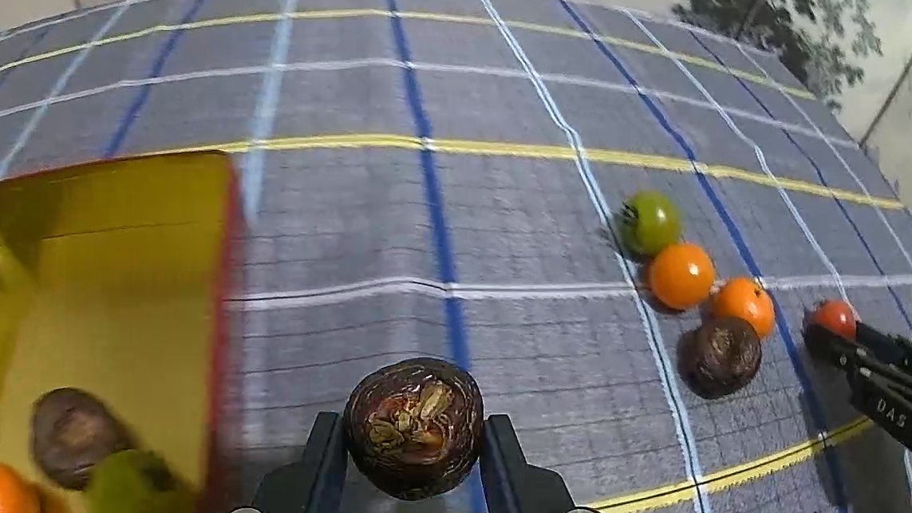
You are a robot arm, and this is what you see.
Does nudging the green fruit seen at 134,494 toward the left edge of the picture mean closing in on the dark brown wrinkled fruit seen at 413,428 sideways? no
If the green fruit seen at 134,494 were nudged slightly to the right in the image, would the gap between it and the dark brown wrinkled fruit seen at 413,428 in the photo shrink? yes
